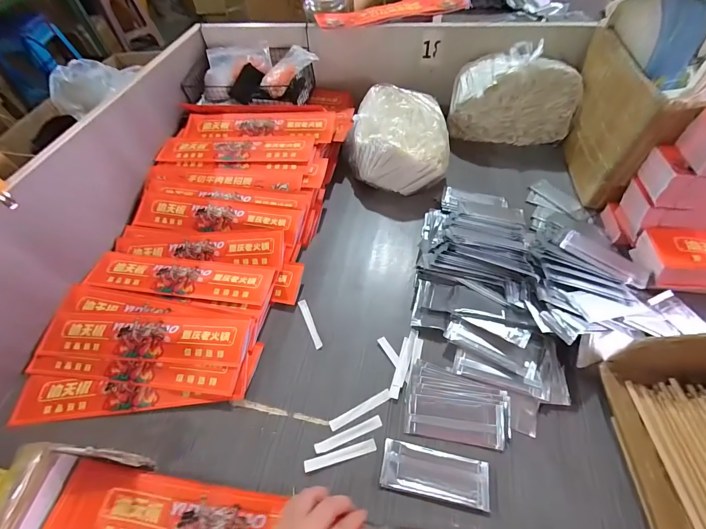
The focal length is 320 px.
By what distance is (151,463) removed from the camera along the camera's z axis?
41.7cm

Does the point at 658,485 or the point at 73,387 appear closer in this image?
the point at 658,485

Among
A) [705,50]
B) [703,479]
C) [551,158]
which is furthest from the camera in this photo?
[551,158]

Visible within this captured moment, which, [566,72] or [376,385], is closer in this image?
[376,385]

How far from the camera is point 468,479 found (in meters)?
0.388

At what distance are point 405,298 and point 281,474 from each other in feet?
0.993

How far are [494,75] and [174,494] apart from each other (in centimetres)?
87.5

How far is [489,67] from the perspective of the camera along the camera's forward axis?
67.8 centimetres

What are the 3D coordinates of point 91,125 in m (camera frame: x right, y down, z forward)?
(-0.450, -0.240, 0.559)

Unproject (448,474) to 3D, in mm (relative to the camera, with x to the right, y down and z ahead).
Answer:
(116, 255, 394)

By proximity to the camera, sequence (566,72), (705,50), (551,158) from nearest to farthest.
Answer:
1. (705,50)
2. (566,72)
3. (551,158)

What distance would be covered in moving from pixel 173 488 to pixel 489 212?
2.094 feet

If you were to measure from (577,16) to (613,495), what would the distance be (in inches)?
55.56

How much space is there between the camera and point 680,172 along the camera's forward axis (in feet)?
1.496

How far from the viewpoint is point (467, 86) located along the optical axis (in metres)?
0.695

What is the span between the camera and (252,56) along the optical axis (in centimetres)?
74.5

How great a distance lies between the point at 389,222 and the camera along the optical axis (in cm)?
64.1

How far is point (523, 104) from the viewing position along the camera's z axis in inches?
27.11

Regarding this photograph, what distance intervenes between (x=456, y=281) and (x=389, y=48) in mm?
564

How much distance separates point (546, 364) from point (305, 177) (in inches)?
19.67

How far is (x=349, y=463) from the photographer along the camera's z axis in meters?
0.408

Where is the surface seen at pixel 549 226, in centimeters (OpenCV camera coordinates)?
(36.2, -7.1, 59.8)

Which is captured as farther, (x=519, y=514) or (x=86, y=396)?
(x=86, y=396)
